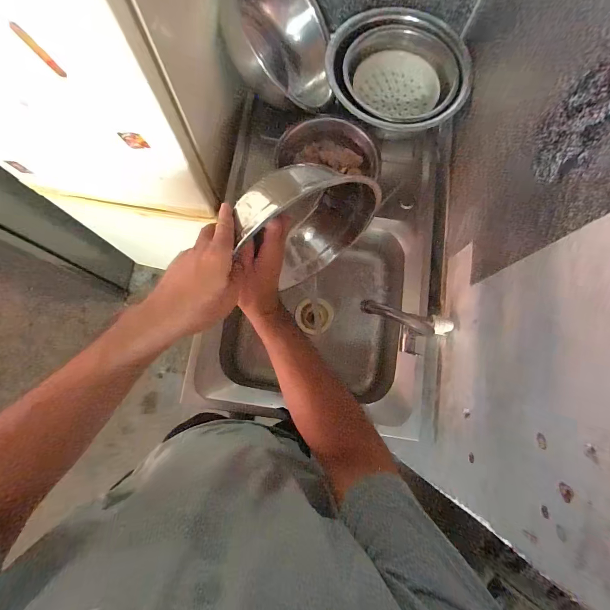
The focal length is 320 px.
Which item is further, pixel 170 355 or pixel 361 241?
pixel 170 355

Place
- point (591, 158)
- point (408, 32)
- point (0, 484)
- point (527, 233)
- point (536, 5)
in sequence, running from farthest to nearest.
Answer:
point (408, 32) → point (536, 5) → point (527, 233) → point (591, 158) → point (0, 484)

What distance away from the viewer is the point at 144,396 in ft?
4.745

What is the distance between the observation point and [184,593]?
215 millimetres

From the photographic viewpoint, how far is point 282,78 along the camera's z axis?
85.0 centimetres

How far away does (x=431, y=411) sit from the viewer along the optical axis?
2.298 ft

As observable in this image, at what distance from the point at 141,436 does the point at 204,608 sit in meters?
1.419

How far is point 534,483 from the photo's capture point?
0.388m

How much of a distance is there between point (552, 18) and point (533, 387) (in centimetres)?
55.6

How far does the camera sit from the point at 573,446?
1.118ft

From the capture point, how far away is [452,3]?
801 millimetres

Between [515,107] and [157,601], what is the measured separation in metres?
0.800

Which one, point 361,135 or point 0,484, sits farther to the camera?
point 361,135

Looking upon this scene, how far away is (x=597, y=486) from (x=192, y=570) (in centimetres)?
37.1

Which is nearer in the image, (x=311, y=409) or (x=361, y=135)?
(x=311, y=409)

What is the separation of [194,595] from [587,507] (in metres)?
0.367

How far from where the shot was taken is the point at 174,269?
0.321 metres

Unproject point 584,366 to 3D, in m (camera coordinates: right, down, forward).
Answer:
(0.299, 0.066, 0.345)

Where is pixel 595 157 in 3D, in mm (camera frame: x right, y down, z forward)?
(332, -168, 367)

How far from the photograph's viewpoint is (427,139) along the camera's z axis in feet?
2.636

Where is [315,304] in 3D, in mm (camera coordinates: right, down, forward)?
(31, -2, 902)

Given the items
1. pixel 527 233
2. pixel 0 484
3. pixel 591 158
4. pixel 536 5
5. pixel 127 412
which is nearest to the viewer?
pixel 0 484

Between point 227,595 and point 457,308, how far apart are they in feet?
1.942
